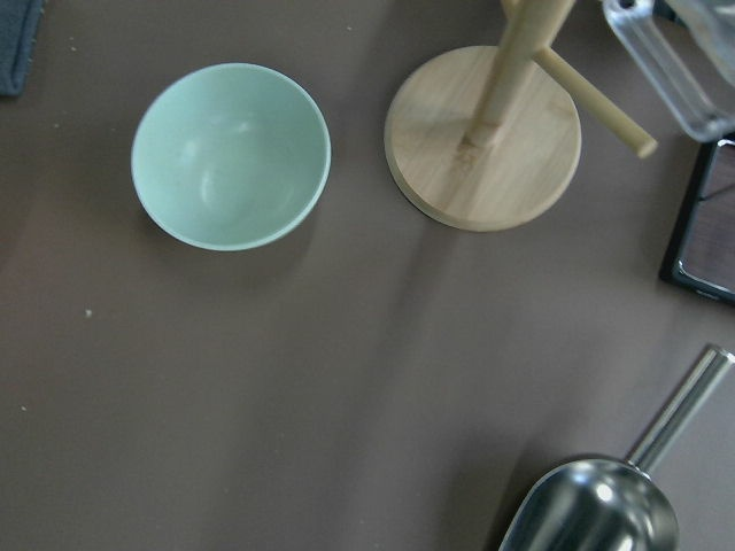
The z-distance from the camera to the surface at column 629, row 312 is 0.392 meters.
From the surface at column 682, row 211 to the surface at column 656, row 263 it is 0.045 meters.
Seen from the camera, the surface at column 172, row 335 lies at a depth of 0.395 meters.
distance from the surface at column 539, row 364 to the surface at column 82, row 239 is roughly 0.357 meters
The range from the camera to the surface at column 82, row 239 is 0.408 meters.
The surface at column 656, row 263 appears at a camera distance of 0.398 meters.
